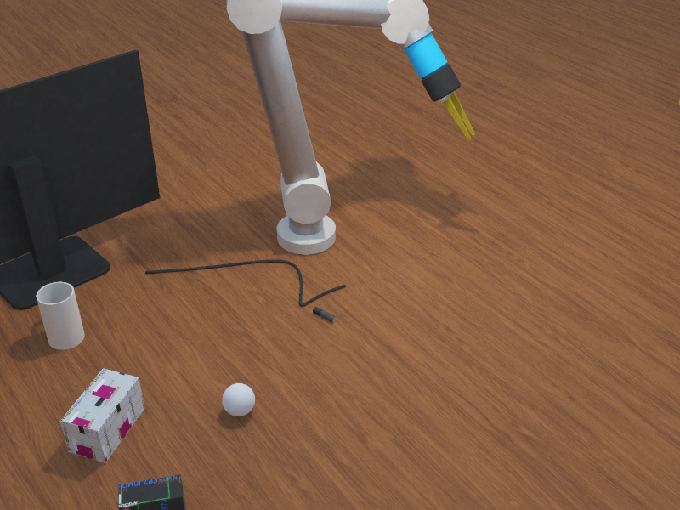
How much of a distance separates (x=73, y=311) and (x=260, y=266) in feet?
1.37

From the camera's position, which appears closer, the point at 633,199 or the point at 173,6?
the point at 633,199

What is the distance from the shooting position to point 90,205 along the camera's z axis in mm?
1798

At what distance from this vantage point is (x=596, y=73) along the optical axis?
2.65 m

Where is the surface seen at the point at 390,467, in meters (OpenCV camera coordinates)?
(0.083, 0.347, 1.382)

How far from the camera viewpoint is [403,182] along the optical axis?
6.928ft

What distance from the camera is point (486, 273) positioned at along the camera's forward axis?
1.81 metres

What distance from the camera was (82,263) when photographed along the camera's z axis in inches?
71.68

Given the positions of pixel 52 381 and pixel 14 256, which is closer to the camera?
pixel 52 381

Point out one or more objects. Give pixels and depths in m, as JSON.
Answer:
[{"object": "monitor", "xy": [70, 171], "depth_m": 1.728}]

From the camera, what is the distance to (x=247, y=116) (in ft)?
7.90

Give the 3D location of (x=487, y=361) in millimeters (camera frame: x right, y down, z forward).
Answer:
(277, 200, 1584)

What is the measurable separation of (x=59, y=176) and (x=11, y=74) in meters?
1.11

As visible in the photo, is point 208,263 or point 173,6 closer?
point 208,263

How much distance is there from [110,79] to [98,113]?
2.89 inches

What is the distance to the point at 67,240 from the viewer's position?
1888 millimetres

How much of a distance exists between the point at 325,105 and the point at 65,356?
3.837 feet

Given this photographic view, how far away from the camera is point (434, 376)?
5.095 feet
